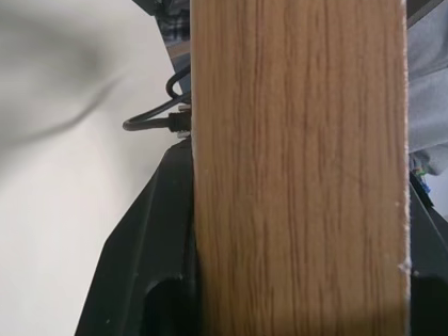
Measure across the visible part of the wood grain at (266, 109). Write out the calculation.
Physical size ≈ 3.1 cm
Endpoints: (192, 111), (405, 108)
Size in pixels = √((405 - 192)² + (111 - 108)²) = 213 px
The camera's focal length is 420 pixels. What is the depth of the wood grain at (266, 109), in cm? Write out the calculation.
Distance = focal length × physical size / size in pixels = 420 × 3.1 / 213 = 6.1 cm
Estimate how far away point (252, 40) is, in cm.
6.0
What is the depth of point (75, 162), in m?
0.325
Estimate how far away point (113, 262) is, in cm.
6.3
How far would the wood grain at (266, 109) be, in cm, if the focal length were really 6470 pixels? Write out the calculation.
Distance = focal length × physical size / size in pixels = 6470 × 3.1 / 213 = 94.2 cm
